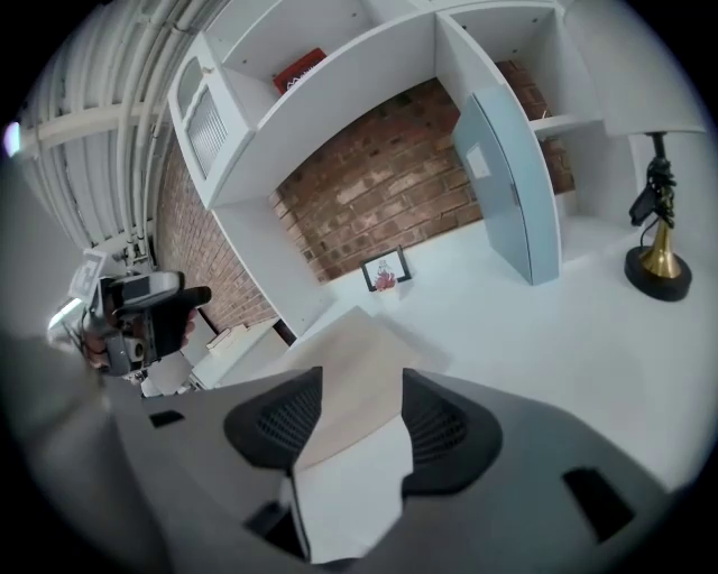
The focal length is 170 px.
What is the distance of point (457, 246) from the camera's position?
1.515 ft

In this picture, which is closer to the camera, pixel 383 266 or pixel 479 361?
pixel 479 361

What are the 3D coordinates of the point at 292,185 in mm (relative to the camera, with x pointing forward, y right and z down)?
(603, -286, -411)

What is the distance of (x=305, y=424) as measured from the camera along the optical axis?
8.4 centimetres

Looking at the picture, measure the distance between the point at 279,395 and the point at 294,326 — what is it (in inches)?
20.76

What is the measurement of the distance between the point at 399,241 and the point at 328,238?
0.958 ft

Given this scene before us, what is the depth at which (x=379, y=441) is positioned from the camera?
6.50 inches

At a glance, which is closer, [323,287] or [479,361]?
[479,361]

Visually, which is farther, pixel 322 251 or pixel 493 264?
pixel 322 251

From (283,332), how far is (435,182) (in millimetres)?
1148

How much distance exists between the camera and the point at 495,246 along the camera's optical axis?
0.38 meters

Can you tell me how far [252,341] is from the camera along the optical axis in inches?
35.62

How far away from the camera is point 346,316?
36.8 cm

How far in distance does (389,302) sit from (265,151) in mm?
514

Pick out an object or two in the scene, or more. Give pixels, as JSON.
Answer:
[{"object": "board", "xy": [360, 369]}]

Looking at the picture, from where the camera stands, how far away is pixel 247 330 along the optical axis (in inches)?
50.52

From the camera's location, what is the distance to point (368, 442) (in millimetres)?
170

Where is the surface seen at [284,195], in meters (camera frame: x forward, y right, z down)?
(0.636, -0.333, -0.387)
